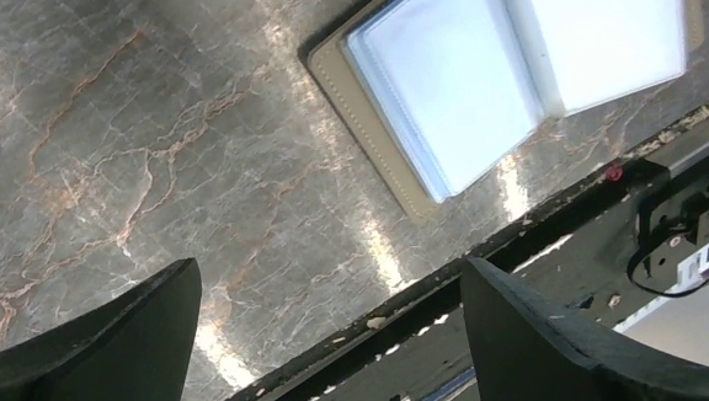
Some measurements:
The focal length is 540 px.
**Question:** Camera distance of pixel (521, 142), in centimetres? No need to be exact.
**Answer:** 26 cm

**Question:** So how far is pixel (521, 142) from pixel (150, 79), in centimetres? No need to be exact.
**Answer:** 17 cm

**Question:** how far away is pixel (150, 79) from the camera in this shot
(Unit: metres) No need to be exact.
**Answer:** 0.18 m

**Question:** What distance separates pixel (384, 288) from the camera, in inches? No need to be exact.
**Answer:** 11 in

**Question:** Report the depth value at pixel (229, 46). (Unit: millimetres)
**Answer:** 190 mm

